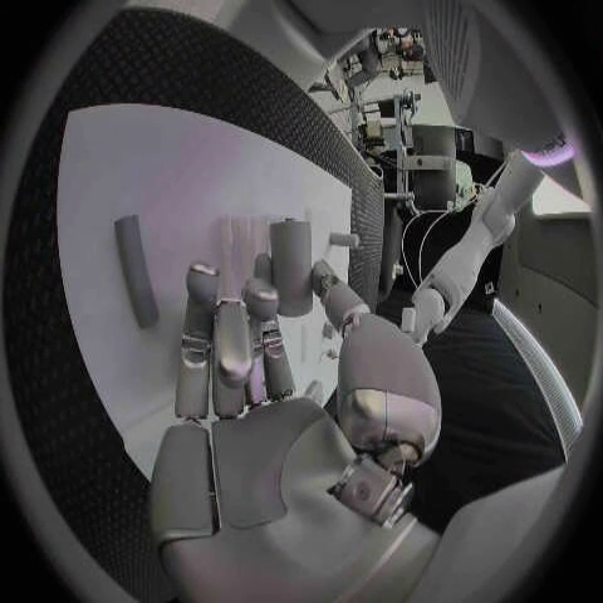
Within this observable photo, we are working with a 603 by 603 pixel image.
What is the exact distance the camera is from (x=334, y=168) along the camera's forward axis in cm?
24.3

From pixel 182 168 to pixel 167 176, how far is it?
1.2 centimetres

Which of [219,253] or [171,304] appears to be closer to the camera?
[171,304]

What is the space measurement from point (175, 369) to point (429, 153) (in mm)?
1452

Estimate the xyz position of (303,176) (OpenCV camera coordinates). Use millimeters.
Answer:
(8, -119, 183)

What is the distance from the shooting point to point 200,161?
0.094 metres

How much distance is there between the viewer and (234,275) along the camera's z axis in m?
0.135

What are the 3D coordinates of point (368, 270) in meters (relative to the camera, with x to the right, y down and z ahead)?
(0.211, -0.070, 0.470)

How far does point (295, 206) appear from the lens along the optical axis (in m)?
0.180

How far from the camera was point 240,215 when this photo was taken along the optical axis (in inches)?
5.10

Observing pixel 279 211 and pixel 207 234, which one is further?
pixel 279 211

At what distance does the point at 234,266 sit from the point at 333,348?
25.4 cm

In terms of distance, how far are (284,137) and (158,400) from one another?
0.229m

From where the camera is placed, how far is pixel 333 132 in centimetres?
23.0

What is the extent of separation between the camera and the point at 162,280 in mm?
91

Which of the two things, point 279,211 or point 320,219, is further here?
point 320,219

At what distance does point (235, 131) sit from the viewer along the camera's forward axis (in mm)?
109

